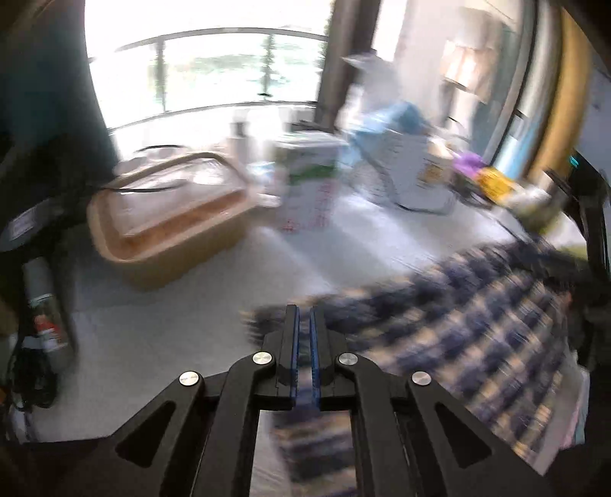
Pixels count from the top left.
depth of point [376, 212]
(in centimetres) approximately 31.4 centimeters
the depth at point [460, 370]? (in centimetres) approximately 15.0 centimeters
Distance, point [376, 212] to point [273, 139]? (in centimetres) approximately 18.1 centimeters
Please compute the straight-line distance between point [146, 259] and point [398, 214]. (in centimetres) approximately 31.5 centimeters
